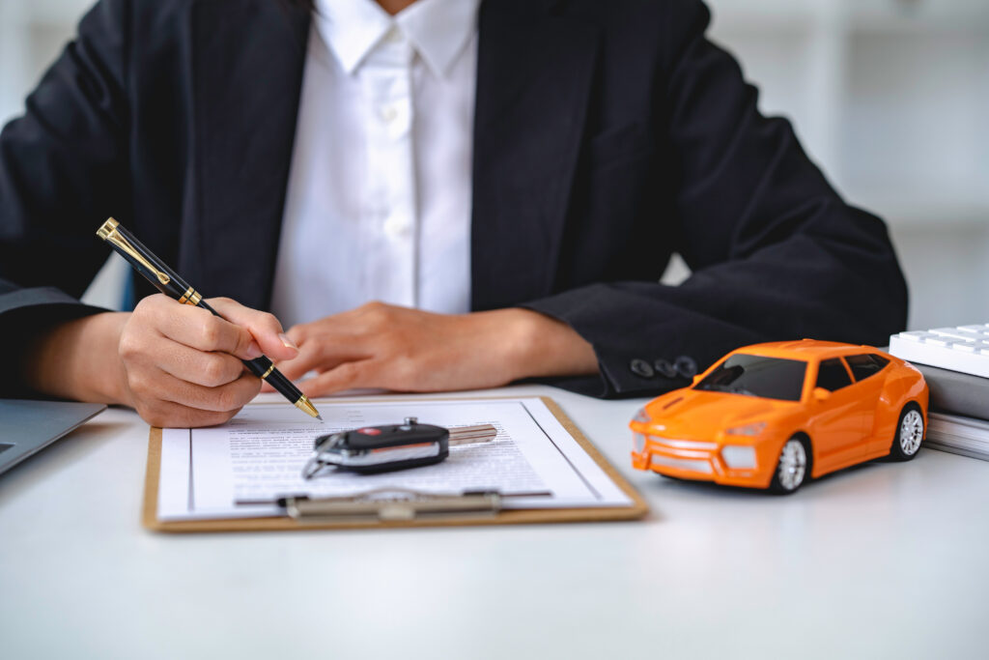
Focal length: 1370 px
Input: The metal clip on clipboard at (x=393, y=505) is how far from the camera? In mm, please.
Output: The metal clip on clipboard at (x=393, y=505) sits about 567 millimetres away.
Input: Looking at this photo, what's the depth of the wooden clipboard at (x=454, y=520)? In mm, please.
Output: 570 millimetres from the camera.
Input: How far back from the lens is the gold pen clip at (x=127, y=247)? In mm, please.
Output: Approximately 695 millimetres.
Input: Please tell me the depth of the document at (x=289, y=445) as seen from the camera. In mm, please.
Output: 665 millimetres.
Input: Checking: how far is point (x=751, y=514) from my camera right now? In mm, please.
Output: It's roughly 586 millimetres from the lens.
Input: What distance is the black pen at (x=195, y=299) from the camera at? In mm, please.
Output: Looks like 712 millimetres.
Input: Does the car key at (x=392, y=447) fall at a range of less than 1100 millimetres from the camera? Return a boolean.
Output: True
